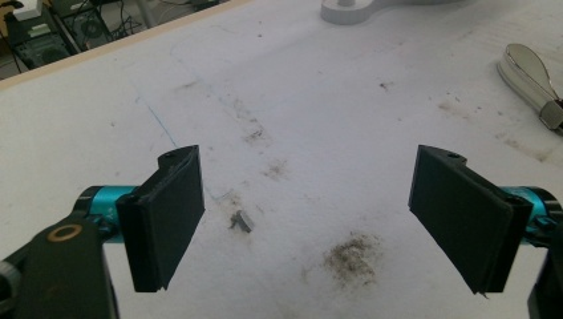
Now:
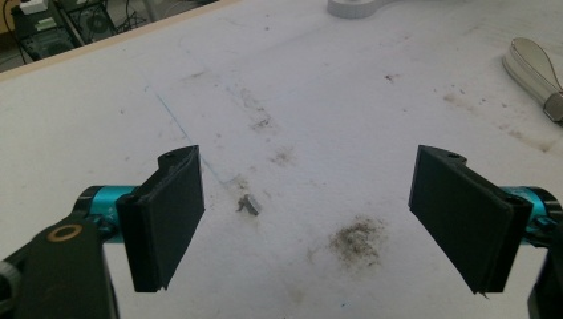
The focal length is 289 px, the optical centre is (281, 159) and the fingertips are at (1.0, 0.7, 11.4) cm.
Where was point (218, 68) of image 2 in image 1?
[210, 78]
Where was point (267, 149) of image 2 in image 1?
[260, 162]
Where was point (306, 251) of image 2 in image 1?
[300, 270]
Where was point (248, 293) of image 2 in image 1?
[241, 315]
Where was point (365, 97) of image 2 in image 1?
[360, 106]
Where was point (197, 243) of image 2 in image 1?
[188, 263]
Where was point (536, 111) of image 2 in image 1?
[532, 119]
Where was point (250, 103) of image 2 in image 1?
[243, 113]
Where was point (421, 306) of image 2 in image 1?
out of view
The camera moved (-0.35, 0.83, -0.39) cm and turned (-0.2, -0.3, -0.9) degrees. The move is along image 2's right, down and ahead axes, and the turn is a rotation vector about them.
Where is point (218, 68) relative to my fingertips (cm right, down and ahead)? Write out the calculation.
Match in image 1: (210, 78)
Lens distortion: small
With the camera's turn undone = (210, 78) rotated by (0.2, 0.3, 0.9) degrees = (213, 76)
Disparity in y = 76 − 68 = 8 px, too small to triangulate
Depth ≈ 28.1 cm
Right of the camera = (x − centre x) × depth ÷ focal length = (218 − 281) × 28.1 ÷ 289 = -6.1 cm
Down from the camera = (y − centre y) × depth ÷ focal length = (68 − 159) × 28.1 ÷ 289 = -8.8 cm
From the fingertips = (right, down, depth) − fingertips = (-6.1, -8.8, 28.1) − (1.0, 0.7, 11.4) = (-7.1, -9.5, 16.7) cm
Between the fingers? no
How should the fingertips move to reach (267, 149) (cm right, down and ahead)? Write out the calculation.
Match in image 1: (260, 162)
Lens distortion: small
With the camera's turn undone = (260, 162) rotated by (0.2, 0.3, 0.9) degrees = (261, 161)
Disparity in y = 161 − 149 = 12 px
Pixels from centre = 161 − 159 = 2 px
Depth = (focal length × move down − pixels from centre × move ahead) ÷ disparity = (289 × 0.83 − 2 × (-0.39)) ÷ 12 = (239.87 − (-0.78)) ÷ 12 = 240.65 ÷ 12 = 20.1 cm
Right of the camera = (x − centre x) × depth ÷ focal length = (267 − 281) × 20.1 ÷ 289 = -1.0 cm
Down from the camera = (y − centre y) × depth ÷ focal length = (149 − 159) × 20.1 ÷ 289 = -0.7 cm
From the fingertips = (right, down, depth) − fingertips = (-1.0, -0.7, 20.1) − (1.0, 0.7, 11.4) = (-2.0, -1.4, 8.7) cm
Between the fingers? no
